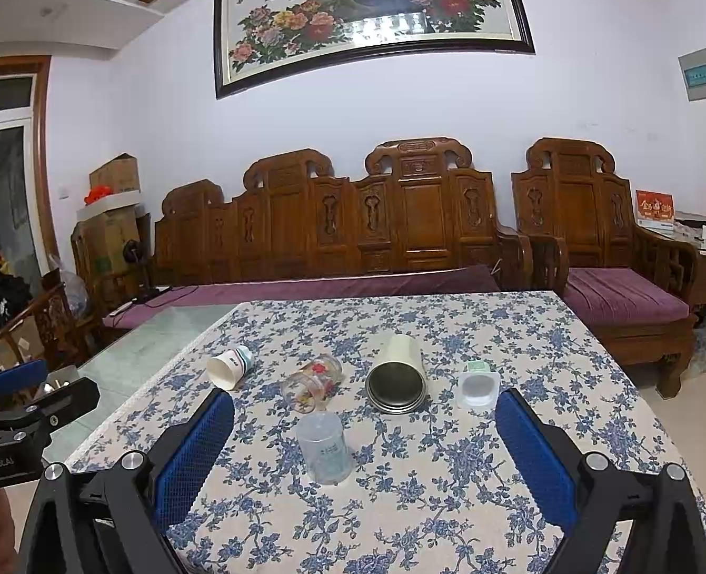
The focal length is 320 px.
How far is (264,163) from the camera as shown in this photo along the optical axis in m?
1.676

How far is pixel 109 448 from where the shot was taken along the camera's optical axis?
399 mm

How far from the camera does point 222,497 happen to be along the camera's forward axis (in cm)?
32.8

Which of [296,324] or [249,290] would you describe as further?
[249,290]

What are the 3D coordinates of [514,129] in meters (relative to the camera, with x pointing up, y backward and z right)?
(0.802, -1.341, 0.795)

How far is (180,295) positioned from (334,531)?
67.30 inches

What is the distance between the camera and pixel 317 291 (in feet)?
4.677

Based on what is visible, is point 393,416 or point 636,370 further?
point 636,370

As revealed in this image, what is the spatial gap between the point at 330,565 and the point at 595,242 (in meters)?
1.694

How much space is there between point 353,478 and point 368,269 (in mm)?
1291

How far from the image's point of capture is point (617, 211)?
121.9 cm

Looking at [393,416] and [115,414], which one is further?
[115,414]

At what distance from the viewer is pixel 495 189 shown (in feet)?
4.775

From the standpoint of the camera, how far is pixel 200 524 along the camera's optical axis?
283 mm

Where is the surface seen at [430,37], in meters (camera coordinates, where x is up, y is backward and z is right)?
(1.305, -1.277, 0.386)

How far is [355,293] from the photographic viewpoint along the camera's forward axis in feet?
4.422

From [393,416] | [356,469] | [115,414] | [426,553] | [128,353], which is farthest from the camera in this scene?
[128,353]

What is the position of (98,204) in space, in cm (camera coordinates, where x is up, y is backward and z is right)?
(57.0, -160.4, -169.1)

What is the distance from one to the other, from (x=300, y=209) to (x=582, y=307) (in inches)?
54.56

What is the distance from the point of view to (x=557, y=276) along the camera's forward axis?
0.894m

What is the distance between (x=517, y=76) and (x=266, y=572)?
76.72 inches

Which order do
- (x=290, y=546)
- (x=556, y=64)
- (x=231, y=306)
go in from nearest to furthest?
(x=290, y=546) → (x=231, y=306) → (x=556, y=64)

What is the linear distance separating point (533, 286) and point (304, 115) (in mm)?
1406
